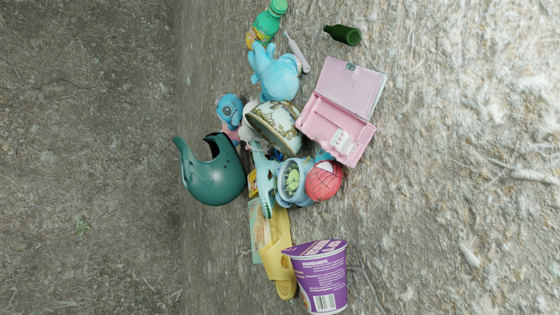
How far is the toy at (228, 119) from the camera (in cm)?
143.5
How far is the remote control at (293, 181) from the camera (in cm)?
101.9
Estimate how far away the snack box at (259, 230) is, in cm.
119.6
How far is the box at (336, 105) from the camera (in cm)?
79.8
